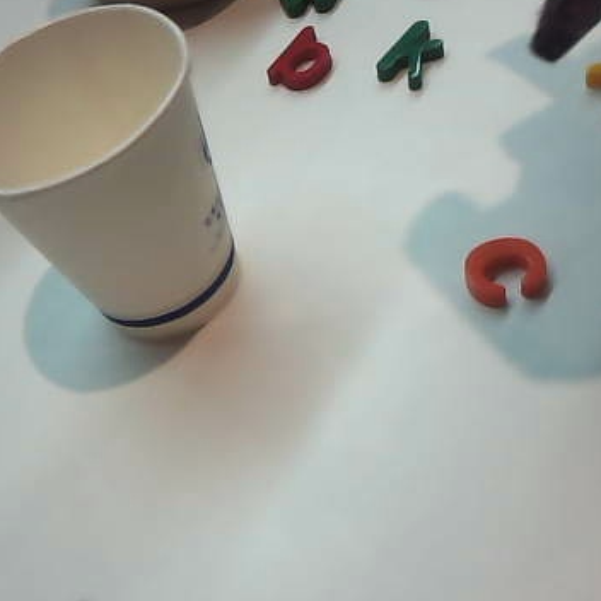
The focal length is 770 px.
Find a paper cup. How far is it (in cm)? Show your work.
Pixel: (74, 132)
Opposite edges: (47, 24), (118, 325)
Span in the image = √((118 − 47)² + (325 − 24)²) = 309 px
Actual span ≈ 9.4 cm
Distance from the camera = focal length × actual span / span in the image = 770 × 9.4 / 309 = 23.4 cm
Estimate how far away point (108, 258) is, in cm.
22.3
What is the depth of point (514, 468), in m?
0.208
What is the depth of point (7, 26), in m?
0.418
